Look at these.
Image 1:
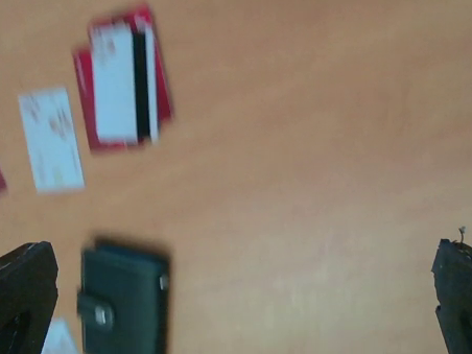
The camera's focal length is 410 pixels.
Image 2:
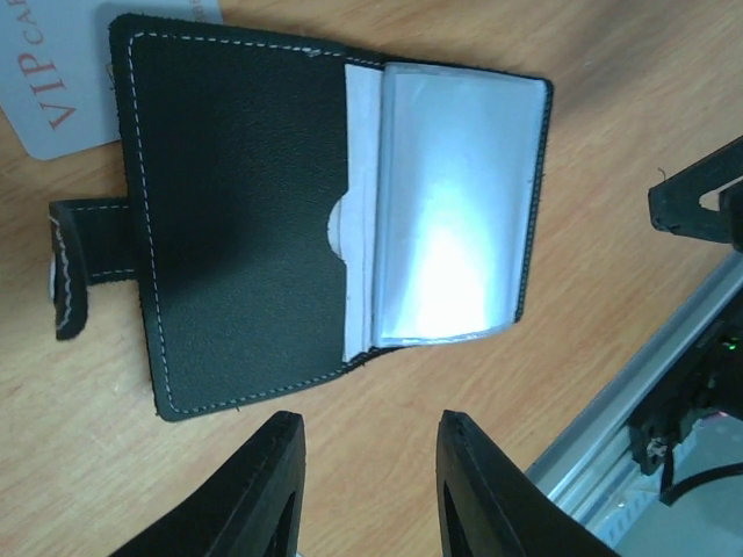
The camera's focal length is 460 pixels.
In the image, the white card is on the left.
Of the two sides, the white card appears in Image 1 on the left.
